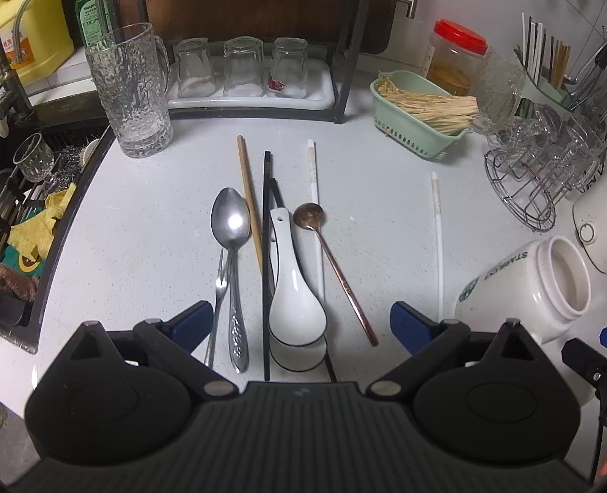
distance camera the steel spoon at x=231, y=235
Measure in millimeters. Number only. -> 258
I want to know how far the copper spoon at x=323, y=247 is from the camera. Measure in millimeters. Number only. -> 272
Not the pixel distance, the real one: how far is the small fork at x=219, y=296 from the steel spoon at x=231, y=235 in millimeters? Number only. -> 57
how far away is the spot at pixel x=389, y=212 from the camera in this shot
Measure in millimeters. Number only. -> 306
distance from camera to the white chopstick at x=313, y=178 in millimeters? Number only. -> 311
How far away does the white speckled countertop at x=152, y=243 sit from the point where this was shot in millimeters? Number only. -> 257
